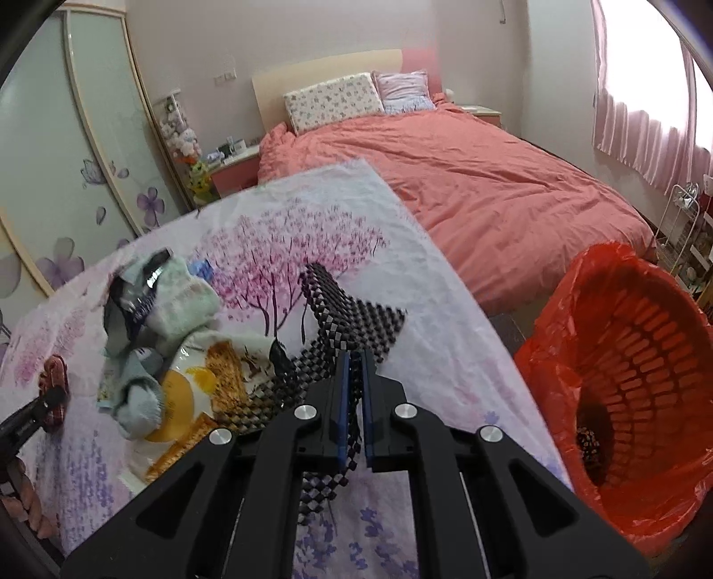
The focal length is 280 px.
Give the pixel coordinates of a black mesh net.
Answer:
[352,312]

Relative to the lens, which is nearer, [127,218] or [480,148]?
[480,148]

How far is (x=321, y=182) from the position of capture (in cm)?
34.8

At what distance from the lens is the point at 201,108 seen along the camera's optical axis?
5.062 ft

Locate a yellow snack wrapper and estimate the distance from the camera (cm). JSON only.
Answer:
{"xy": [196, 392], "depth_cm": 13.6}

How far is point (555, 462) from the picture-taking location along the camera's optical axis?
90 mm

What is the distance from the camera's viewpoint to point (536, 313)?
1.684ft

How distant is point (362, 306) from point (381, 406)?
9.7 cm

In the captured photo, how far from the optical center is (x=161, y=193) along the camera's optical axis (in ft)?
5.246

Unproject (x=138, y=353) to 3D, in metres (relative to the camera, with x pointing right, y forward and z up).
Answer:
(-0.149, 0.141, -0.044)

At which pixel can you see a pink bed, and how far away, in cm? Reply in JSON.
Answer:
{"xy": [490, 192], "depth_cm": 76.0}

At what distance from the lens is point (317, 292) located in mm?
169

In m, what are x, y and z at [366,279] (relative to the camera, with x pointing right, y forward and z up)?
(0.008, 0.205, 0.008)

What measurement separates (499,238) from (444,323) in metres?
0.522

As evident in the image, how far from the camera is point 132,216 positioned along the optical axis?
1231mm

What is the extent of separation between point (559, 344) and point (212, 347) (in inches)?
8.93

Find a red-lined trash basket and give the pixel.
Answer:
[633,365]

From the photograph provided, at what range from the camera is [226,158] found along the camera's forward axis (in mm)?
1706

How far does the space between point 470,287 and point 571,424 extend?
0.436m

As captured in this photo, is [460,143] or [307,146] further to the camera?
[307,146]

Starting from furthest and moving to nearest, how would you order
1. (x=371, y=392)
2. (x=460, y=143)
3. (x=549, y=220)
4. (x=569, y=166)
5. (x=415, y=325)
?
1. (x=460, y=143)
2. (x=569, y=166)
3. (x=549, y=220)
4. (x=415, y=325)
5. (x=371, y=392)
